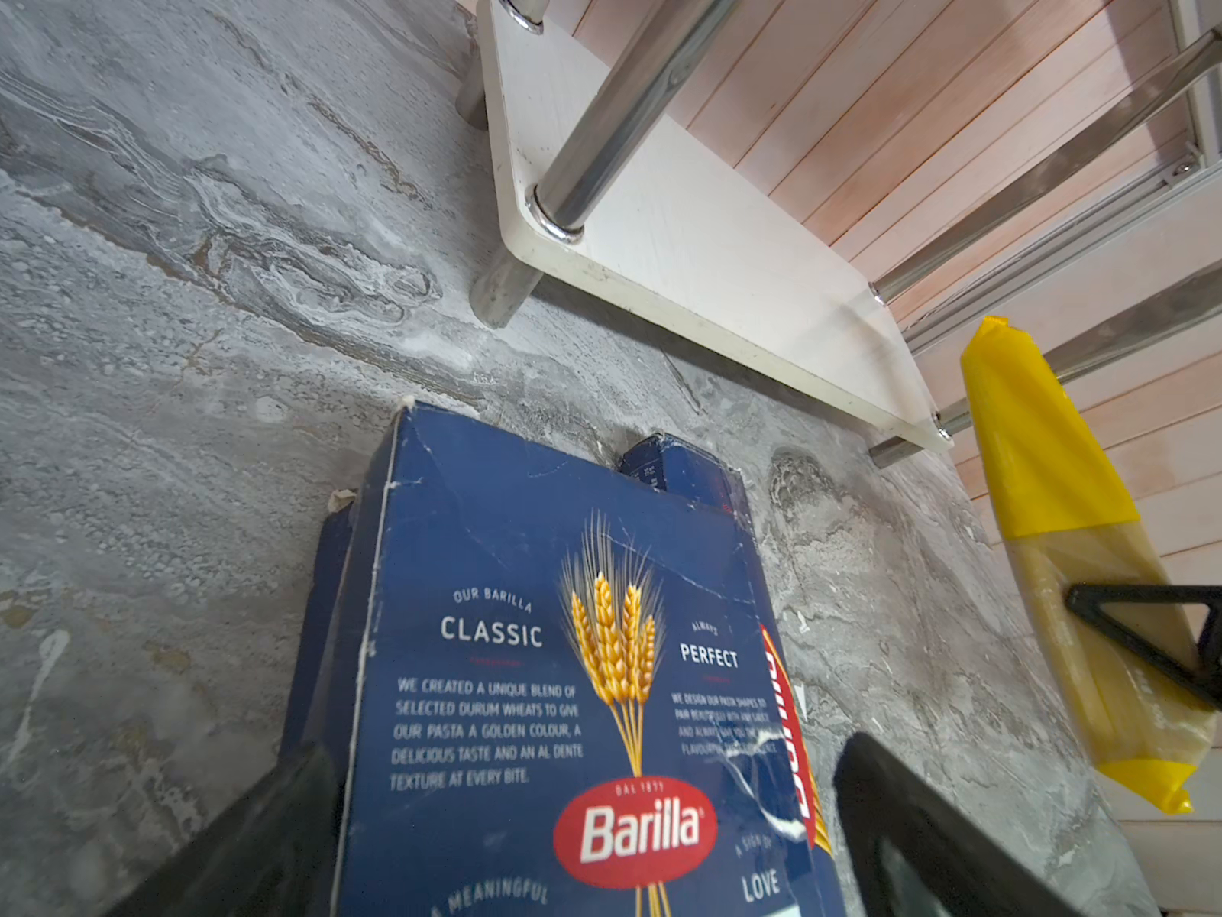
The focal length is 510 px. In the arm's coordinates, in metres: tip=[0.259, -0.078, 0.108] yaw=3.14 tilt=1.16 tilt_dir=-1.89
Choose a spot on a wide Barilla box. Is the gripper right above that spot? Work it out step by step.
Wide Barilla box: pixel (541, 675)
Going straight down, the gripper lands at: (510, 783)
Offset right in the image ~ 0.007 m
Offset up in the image ~ 0.022 m
Image right, in the arm's axes = (cos(yaw), sin(yaw)) = (cos(3.14), sin(3.14)) = (-1.000, 0.002)
Image up, in the arm's axes = (-sin(yaw), cos(yaw)) = (-0.002, -1.000)
Move = offset right * image right + offset up * image up = 0.007 * (-1.000, 0.002) + 0.022 * (-0.002, -1.000) = (-0.007, -0.022) m
Target = tip + move = (0.259, -0.078) + (-0.007, -0.022) = (0.252, -0.100) m
Length of the move = sqrt((-0.007)**2 + (-0.022)**2) = 0.023 m
Lined up (within 0.02 m)? 0.023 >= 0.02, so no
